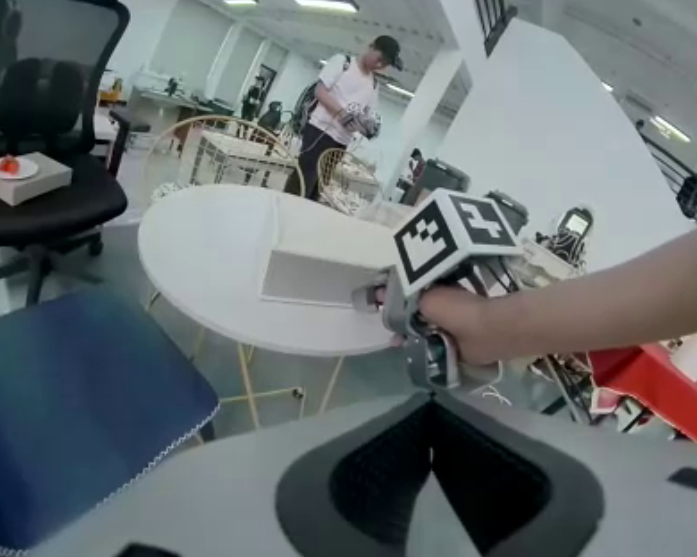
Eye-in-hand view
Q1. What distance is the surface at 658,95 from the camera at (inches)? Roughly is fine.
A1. Depth: 110 inches.

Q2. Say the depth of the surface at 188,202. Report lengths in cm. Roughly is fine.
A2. That's 44 centimetres.

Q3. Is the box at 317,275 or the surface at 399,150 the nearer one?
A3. That would be the box at 317,275.

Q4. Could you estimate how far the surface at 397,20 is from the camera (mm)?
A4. 2807 millimetres.

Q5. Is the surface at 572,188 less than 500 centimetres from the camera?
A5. Yes.

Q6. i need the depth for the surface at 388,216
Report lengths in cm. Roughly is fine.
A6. I'd estimate 110 centimetres.

